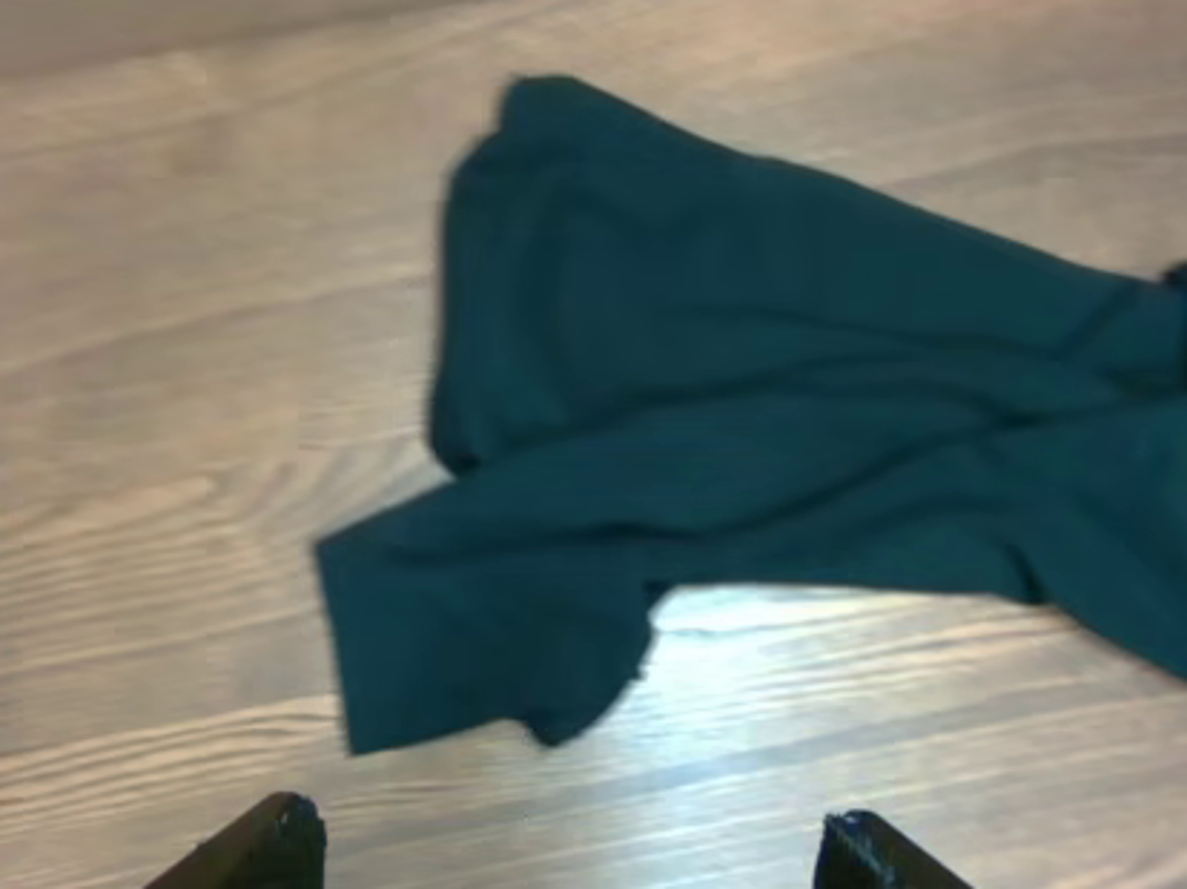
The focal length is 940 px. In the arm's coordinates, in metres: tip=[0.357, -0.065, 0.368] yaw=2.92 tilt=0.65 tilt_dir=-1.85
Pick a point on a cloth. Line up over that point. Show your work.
Cloth: pixel (787, 385)
Where the gripper would land: (542, 727)
Gap right in the picture: about 0.126 m
Gap up in the picture: about 0.177 m
Picture right, in the arm's axes = (cos(yaw), sin(yaw)) = (cos(2.92), sin(2.92)) = (-0.976, 0.220)
Picture up, in the arm's axes = (-sin(yaw), cos(yaw)) = (-0.220, -0.976)
Move = gap right * picture right + gap up * picture up = 0.126 * (-0.976, 0.220) + 0.177 * (-0.220, -0.976) = (-0.162, -0.145) m
Target = tip + move = (0.357, -0.065) + (-0.162, -0.145) = (0.195, -0.210) m
Length of the move = sqrt((-0.162)^2 + (-0.145)^2) = 0.217 m
Lined up before the move (within 0.02 m)? 0.217 >= 0.02, so no
